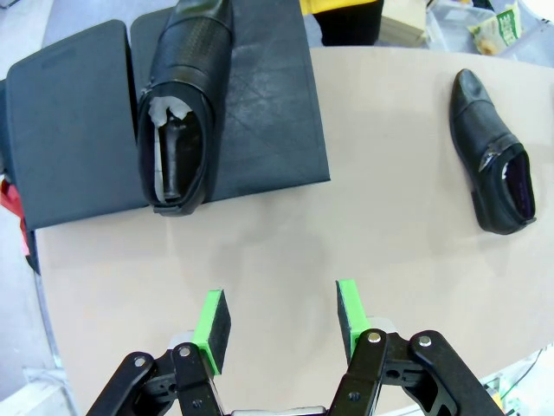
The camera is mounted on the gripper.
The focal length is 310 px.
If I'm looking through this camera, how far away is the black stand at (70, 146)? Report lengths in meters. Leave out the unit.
0.340
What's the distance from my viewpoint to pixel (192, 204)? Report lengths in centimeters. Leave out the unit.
29.9
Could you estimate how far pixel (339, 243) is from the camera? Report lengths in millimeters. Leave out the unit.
434
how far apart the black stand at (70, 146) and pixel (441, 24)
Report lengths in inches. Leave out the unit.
74.0
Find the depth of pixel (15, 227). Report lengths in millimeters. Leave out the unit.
1276
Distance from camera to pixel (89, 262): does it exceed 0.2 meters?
yep
